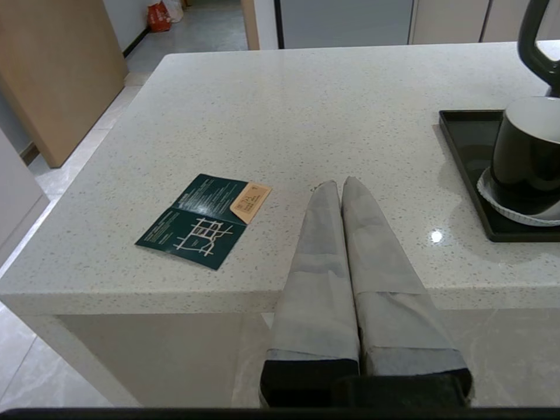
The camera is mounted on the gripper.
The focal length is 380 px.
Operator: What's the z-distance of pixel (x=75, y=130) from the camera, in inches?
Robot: Roughly 86.2 inches.
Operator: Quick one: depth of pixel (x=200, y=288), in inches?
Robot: Roughly 14.0 inches.
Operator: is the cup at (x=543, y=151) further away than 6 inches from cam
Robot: Yes.
